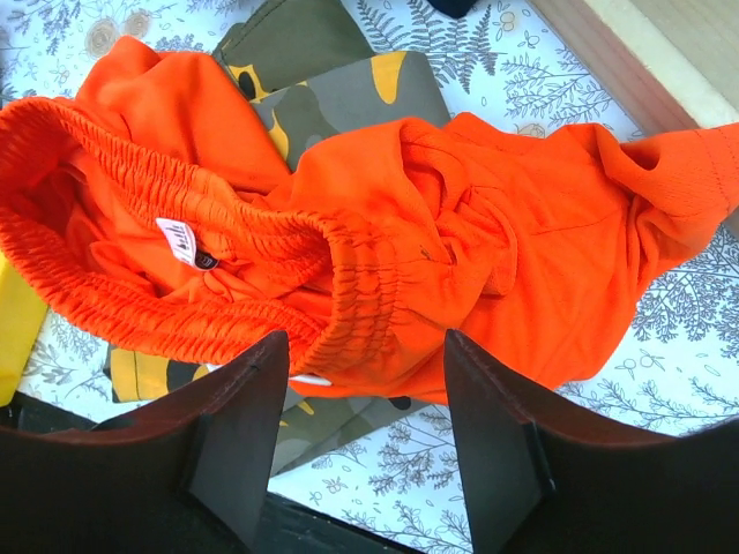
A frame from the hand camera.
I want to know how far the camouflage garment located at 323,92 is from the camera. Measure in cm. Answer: 29.6 centimetres
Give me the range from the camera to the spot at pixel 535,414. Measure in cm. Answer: 8.0 centimetres
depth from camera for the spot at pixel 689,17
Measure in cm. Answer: 26.3 centimetres
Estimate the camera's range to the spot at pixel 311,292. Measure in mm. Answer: 261 millimetres
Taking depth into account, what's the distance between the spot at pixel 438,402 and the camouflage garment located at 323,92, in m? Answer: 0.208 metres
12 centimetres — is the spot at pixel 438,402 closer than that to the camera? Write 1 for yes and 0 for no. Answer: 0
